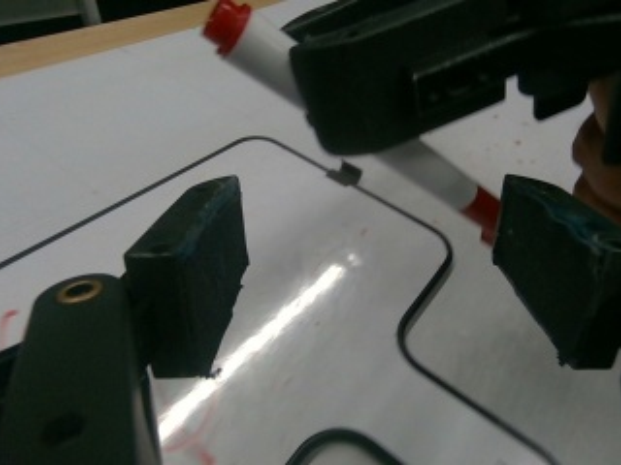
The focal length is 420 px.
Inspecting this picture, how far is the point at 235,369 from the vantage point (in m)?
0.17

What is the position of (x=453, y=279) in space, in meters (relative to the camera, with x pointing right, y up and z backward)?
(0.077, -0.026, -0.220)

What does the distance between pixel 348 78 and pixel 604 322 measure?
66mm

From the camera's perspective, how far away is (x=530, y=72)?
7.8 centimetres

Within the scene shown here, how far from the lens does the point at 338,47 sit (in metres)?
0.07

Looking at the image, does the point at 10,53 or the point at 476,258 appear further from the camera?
the point at 10,53

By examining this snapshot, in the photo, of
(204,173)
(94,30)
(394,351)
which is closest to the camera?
(394,351)

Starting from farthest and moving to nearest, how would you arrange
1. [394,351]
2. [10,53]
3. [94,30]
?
[94,30] → [10,53] → [394,351]

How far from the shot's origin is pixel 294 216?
24.0 centimetres

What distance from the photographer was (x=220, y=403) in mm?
165

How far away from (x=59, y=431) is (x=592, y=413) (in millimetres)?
202

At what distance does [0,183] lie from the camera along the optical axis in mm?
248

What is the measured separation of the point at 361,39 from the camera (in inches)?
2.87

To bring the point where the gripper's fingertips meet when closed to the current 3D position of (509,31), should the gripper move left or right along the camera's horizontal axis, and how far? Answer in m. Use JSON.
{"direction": "right", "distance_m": 0.023}

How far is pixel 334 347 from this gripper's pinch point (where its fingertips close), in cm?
9.5

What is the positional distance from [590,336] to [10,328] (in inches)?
8.10

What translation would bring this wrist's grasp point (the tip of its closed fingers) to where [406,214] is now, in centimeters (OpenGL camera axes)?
(4.3, 0.6, -14.0)

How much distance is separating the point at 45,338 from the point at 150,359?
0.066 feet

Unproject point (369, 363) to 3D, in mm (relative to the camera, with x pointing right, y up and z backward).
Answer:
(26, -56, -179)

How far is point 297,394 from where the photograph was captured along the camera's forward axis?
16.9 cm

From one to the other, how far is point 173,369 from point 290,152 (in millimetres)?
215

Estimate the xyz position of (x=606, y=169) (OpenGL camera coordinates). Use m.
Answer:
(0.100, 0.021, -0.133)

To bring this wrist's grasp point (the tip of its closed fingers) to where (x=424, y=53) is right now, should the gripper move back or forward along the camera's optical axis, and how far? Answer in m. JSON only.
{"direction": "back", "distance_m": 0.030}

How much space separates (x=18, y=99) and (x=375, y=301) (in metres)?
0.28

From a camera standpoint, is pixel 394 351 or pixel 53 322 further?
pixel 394 351

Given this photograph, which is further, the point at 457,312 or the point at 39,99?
the point at 39,99

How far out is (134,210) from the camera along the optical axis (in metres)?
0.23
